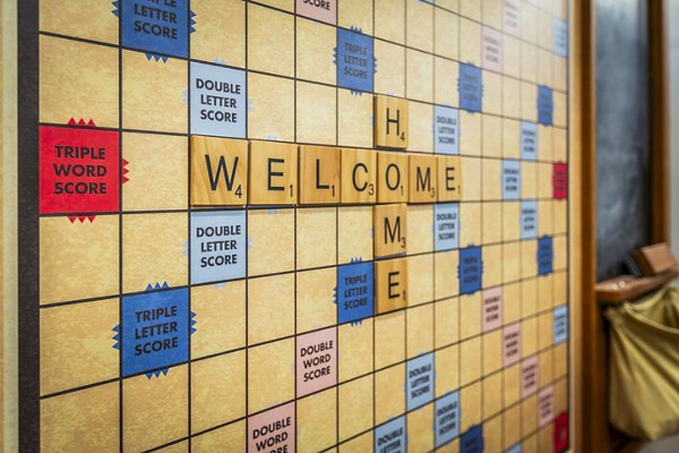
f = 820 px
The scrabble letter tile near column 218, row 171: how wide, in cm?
Somewhere near 8.7 centimetres.
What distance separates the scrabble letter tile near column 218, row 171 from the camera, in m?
Looks like 1.048 metres.
